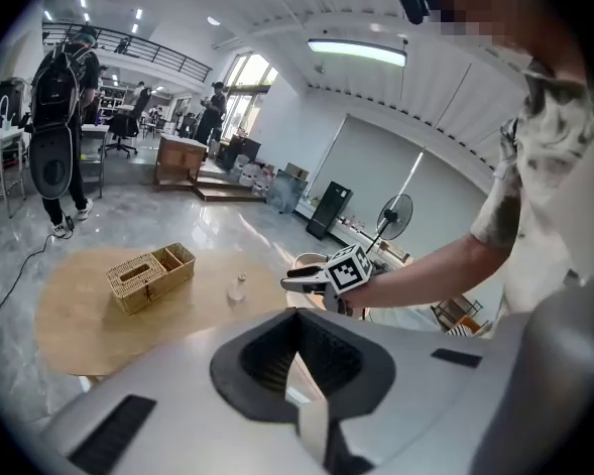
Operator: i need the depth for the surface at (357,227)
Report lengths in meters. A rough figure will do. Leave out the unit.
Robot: 3.08
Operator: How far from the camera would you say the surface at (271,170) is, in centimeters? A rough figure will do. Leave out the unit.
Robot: 342
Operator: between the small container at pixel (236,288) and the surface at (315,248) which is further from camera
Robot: surface at (315,248)
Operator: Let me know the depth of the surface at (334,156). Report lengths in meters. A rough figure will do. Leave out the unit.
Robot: 3.04
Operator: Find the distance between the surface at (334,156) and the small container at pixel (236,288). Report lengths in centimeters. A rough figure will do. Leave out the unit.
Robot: 334
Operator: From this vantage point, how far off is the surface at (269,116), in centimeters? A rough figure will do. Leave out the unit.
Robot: 336
